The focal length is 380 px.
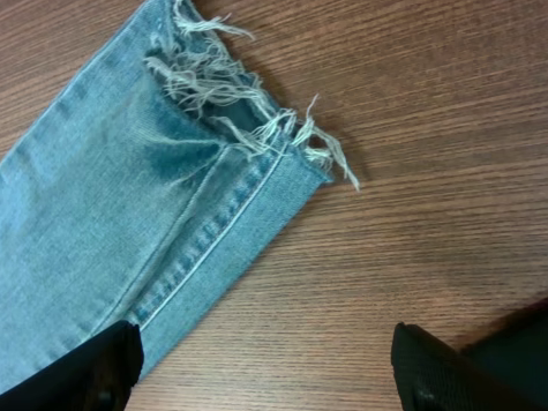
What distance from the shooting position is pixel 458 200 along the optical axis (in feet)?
0.506

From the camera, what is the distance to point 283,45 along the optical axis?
0.550 ft

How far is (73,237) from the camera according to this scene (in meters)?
0.224

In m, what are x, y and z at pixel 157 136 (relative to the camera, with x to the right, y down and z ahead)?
(-0.061, -0.036, 0.194)

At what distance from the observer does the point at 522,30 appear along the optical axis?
5.47 inches

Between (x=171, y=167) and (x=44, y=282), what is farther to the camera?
(x=44, y=282)

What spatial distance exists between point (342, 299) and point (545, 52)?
127mm

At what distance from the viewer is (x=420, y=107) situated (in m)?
0.154

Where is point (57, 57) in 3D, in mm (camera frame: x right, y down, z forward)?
(-124, -84, 208)

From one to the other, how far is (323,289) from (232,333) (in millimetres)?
57

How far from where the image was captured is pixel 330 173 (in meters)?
0.169

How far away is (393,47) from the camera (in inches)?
6.04

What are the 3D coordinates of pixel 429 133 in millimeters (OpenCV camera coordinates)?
(64, -30, 154)

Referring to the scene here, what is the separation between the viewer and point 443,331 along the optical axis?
16.3 centimetres

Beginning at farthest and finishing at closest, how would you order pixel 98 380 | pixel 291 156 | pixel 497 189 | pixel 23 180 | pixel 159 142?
pixel 23 180, pixel 159 142, pixel 291 156, pixel 497 189, pixel 98 380

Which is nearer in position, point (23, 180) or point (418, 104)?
point (418, 104)

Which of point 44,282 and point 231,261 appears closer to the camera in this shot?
point 231,261

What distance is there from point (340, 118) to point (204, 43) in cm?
7.6

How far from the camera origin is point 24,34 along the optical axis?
213 mm

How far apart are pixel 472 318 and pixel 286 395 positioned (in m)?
0.098

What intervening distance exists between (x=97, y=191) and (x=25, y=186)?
5.7 centimetres

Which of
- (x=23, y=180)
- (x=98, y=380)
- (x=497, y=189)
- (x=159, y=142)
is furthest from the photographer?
(x=23, y=180)

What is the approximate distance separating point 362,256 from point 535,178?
74 millimetres
